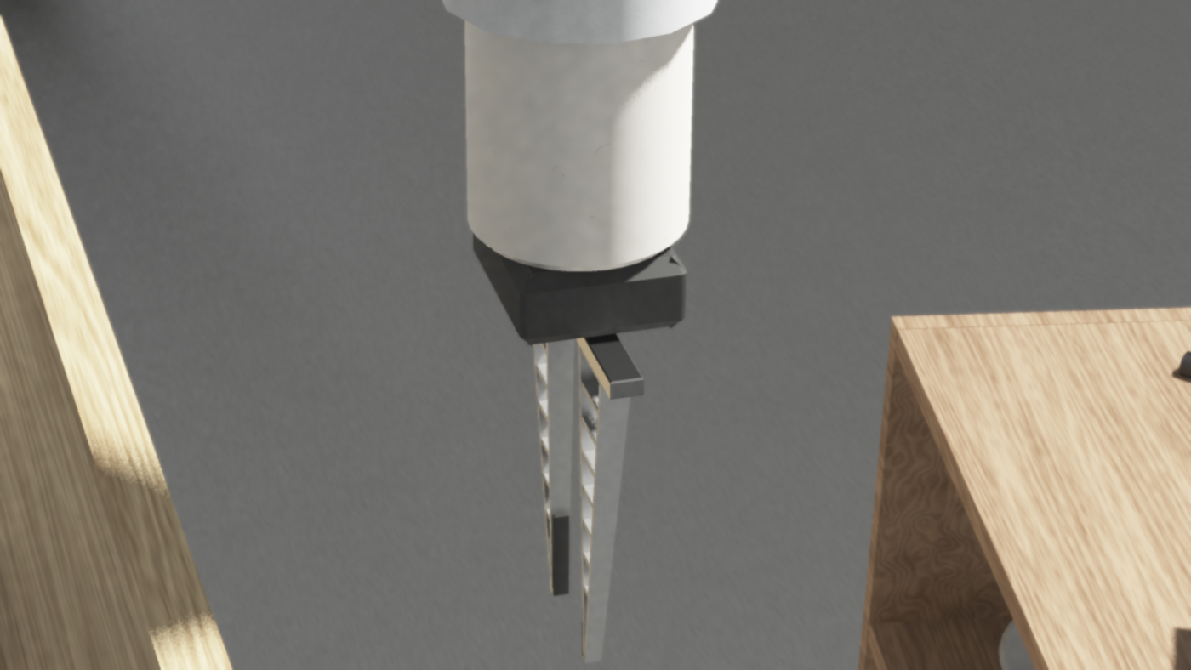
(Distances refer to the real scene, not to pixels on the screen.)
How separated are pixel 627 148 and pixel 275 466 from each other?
228.2cm

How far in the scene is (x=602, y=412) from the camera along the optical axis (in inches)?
35.69

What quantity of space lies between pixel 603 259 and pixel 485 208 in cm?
3.8

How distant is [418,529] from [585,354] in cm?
213.5

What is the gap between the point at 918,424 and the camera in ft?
5.774

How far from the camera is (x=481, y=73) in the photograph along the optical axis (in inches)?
34.57

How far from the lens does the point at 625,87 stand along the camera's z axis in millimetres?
866

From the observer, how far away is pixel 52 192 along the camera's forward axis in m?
1.164

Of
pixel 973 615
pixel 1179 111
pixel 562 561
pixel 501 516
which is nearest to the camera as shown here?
pixel 562 561

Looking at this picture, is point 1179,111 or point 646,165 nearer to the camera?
point 646,165

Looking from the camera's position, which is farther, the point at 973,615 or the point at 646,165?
the point at 973,615

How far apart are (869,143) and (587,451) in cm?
295.8

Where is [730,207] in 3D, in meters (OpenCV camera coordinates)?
(0.163, -0.155, 3.687)

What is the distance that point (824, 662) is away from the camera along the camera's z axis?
9.367 feet

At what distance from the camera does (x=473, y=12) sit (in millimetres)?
858

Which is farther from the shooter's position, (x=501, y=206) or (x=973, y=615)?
(x=973, y=615)

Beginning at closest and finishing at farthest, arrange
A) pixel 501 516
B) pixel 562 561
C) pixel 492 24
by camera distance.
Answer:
pixel 492 24 → pixel 562 561 → pixel 501 516

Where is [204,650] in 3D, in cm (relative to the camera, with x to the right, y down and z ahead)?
(-11.6, 9.3, 90.4)

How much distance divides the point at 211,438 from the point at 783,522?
602 millimetres

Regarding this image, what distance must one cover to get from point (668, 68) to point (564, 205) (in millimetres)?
50

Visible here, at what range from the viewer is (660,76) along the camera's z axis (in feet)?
2.861

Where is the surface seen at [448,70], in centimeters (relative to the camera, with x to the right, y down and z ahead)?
(-19.3, -34.8, 401.0)

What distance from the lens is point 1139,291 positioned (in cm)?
353.4
